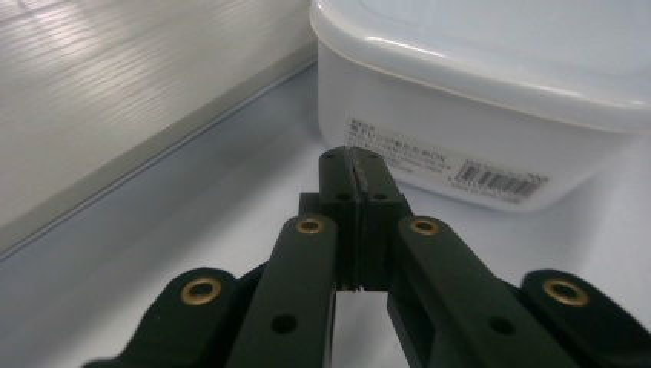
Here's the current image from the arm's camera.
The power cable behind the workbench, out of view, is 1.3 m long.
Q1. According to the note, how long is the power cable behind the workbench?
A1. 1.3 m

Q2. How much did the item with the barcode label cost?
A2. The photo doesn't show a readable price, so I can't tell what it cost.

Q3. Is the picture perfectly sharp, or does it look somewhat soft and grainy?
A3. Somewhat soft and grainy

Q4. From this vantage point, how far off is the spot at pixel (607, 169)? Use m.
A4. 0.151

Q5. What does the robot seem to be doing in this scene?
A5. It seems to be positioning its closed gripper near a white lidded box, though the exact task isn't clear.

